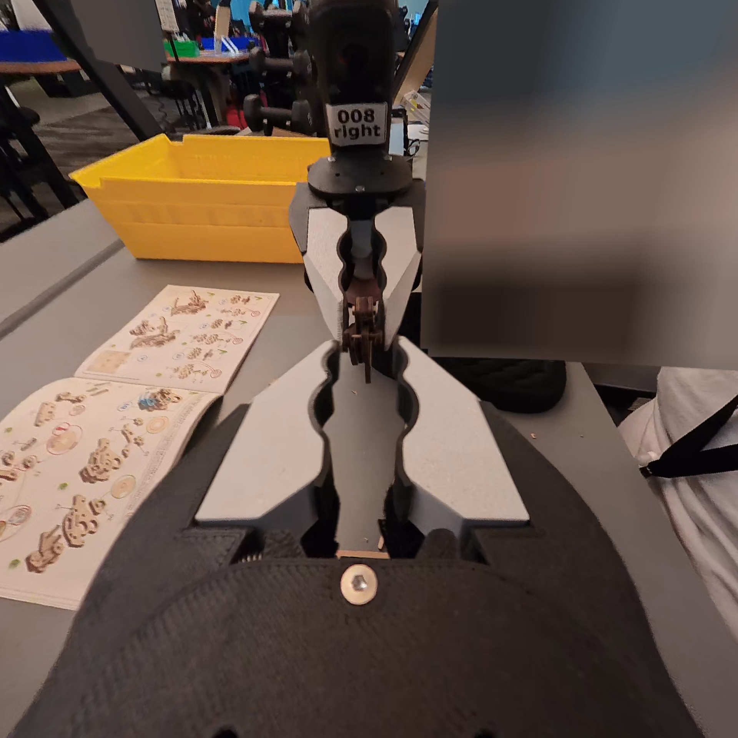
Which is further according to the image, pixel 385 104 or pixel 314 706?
pixel 385 104

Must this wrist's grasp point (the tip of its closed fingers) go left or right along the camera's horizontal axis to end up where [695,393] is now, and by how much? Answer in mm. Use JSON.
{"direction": "right", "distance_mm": 250}

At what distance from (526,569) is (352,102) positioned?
0.246m

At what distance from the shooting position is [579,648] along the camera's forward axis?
43 millimetres

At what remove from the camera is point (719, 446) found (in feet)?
0.725

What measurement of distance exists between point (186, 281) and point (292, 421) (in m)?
0.387

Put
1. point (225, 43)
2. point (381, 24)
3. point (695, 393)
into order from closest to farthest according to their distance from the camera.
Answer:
1. point (381, 24)
2. point (695, 393)
3. point (225, 43)

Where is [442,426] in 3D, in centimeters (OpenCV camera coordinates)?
(2.0, 1.6, 8.6)

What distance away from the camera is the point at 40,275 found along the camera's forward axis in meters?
0.396

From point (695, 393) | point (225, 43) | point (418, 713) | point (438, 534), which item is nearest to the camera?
point (418, 713)

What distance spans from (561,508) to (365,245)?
208 mm

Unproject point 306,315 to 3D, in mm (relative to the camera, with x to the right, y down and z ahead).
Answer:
(-70, -60, 346)

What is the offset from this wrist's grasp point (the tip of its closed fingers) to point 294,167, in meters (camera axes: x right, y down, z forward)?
(-0.121, -0.314, 0.352)

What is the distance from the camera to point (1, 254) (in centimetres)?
42.9

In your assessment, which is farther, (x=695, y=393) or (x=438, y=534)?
(x=695, y=393)

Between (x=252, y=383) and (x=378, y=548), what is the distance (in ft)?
0.566

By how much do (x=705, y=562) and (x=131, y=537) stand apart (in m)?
0.345

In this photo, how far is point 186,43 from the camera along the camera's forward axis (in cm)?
295.7

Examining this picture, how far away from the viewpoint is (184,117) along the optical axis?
3.642 metres

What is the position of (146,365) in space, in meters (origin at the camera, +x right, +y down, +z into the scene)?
(-0.206, -0.003, 0.287)

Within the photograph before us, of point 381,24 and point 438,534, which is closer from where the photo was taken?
point 438,534

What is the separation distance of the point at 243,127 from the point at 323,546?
4.706m

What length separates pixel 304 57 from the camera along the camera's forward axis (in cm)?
78.0

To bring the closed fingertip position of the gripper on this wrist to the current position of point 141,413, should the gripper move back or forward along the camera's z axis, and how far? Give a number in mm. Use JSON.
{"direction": "forward", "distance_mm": 84}

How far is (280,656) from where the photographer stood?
43 mm

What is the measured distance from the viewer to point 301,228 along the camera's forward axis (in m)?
0.193

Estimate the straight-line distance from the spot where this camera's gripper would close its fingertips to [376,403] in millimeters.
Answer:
121
